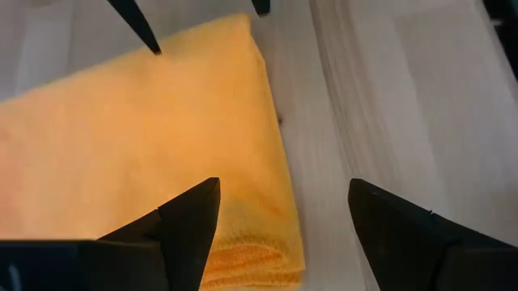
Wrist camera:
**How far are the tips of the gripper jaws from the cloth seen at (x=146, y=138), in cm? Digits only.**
9.4

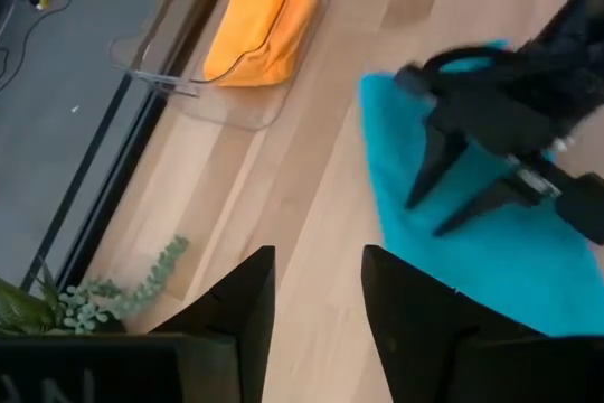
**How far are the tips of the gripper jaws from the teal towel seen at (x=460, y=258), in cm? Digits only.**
23.3

